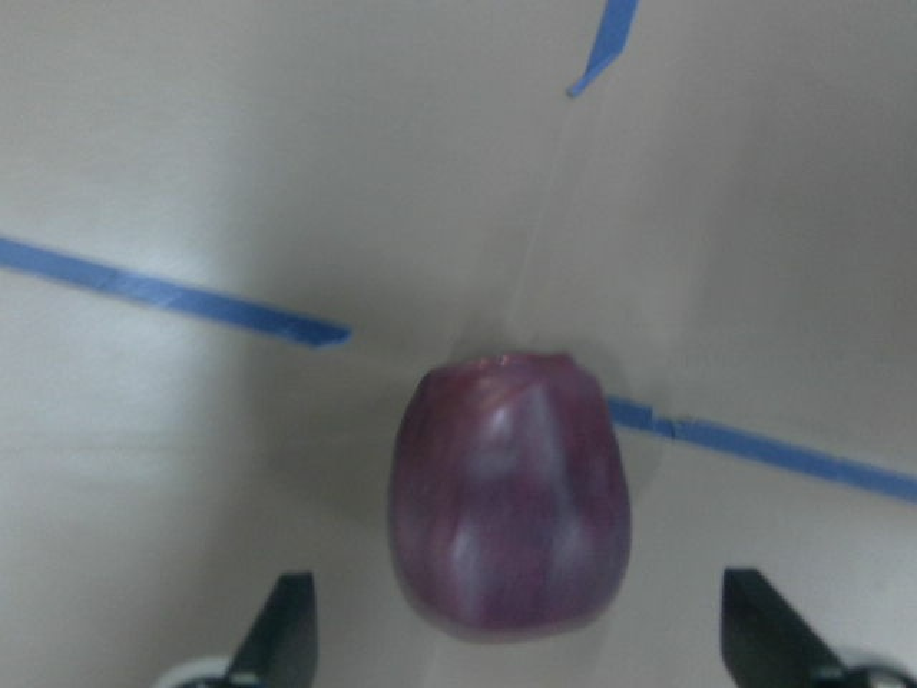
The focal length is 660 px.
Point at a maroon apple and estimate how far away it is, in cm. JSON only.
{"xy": [510, 505], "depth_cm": 17.1}
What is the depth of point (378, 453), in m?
0.228
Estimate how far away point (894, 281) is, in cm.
22.6
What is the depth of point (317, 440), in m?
0.226
